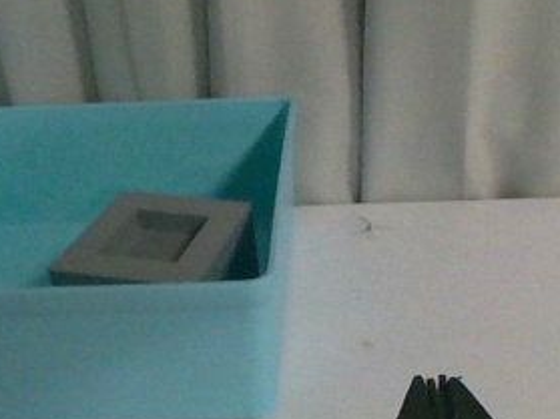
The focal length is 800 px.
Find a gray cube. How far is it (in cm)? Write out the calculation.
Location: (149, 237)
Opposite edges: (77, 238), (241, 238)
Apparent span = 241 - 77 = 164 px
Physical span ≈ 9.6 cm
Depth = focal length · physical span / apparent span = 800 · 9.6 / 164 = 46.8 cm
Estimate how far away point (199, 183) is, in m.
0.616
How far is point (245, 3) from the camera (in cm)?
55.6
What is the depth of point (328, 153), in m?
0.634
